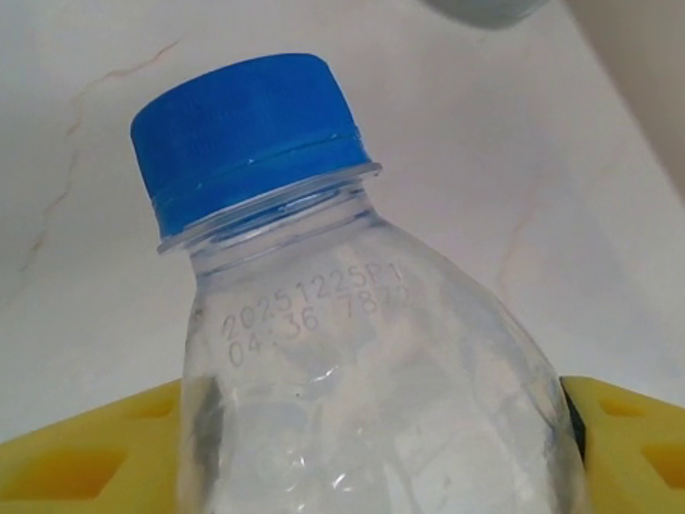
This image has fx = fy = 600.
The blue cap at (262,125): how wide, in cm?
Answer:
approximately 1.7 centimetres
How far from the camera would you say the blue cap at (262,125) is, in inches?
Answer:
approximately 2.9 inches
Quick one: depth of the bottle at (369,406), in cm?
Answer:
approximately 6.1 centimetres
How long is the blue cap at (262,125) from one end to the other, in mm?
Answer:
approximately 28 millimetres
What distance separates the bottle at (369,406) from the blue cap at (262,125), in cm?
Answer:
approximately 3.5 centimetres
